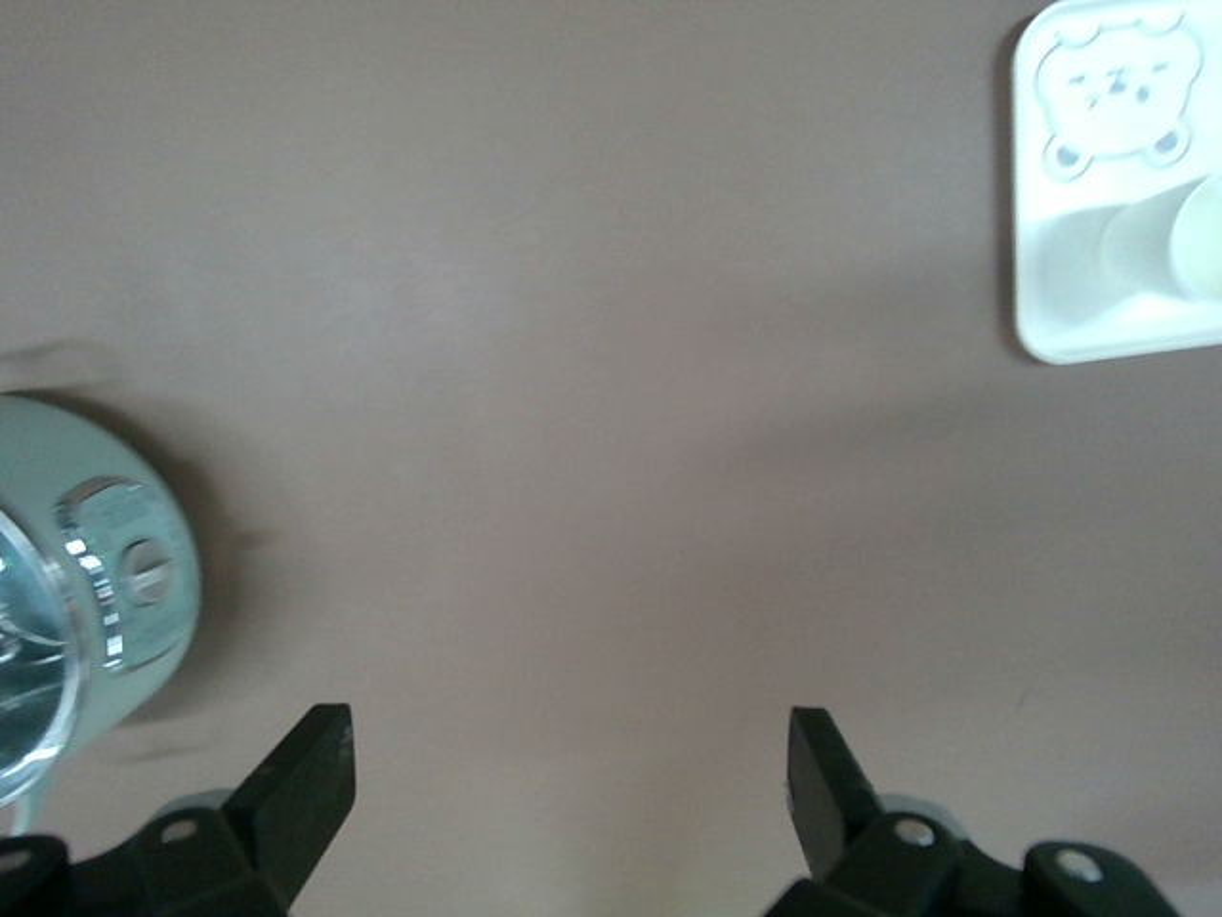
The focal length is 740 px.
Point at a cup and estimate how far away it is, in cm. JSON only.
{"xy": [1159, 247], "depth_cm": 43.4}
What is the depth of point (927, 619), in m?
0.549
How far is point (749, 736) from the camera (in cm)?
57.2
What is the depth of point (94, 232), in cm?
49.6
